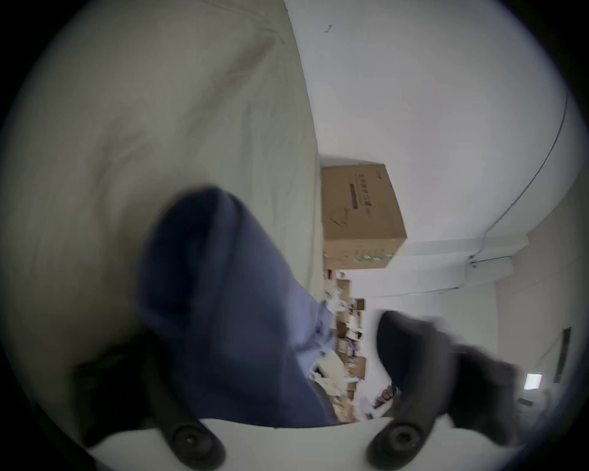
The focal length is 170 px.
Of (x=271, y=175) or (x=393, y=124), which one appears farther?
(x=393, y=124)

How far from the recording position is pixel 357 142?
3.265 ft

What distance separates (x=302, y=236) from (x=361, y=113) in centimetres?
93.3

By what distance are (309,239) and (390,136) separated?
100.9cm

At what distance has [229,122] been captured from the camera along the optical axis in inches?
3.81

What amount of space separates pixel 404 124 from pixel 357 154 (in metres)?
0.40

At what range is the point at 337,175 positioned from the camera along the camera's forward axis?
3.766 feet

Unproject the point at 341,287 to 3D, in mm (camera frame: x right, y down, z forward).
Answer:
(532, 581, 1872)

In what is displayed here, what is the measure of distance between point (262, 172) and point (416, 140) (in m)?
1.26

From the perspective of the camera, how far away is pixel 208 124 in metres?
0.08

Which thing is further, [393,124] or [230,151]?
[393,124]

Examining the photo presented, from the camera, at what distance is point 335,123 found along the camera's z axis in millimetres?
890

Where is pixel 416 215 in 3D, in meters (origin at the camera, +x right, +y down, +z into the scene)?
(1.309, -0.227, 1.584)

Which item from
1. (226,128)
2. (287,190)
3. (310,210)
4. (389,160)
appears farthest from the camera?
(389,160)

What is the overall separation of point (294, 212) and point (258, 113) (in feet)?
0.54

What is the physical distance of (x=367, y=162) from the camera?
44.63 inches

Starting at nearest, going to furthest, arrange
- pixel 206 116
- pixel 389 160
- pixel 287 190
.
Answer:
pixel 206 116 < pixel 287 190 < pixel 389 160

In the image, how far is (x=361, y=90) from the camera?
2.209ft

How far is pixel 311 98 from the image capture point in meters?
0.76

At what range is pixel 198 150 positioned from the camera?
7.2 cm

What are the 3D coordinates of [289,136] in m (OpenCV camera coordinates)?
(-0.009, -0.169, 0.265)

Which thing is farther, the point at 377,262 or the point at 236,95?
the point at 377,262

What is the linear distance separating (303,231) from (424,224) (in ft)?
6.65
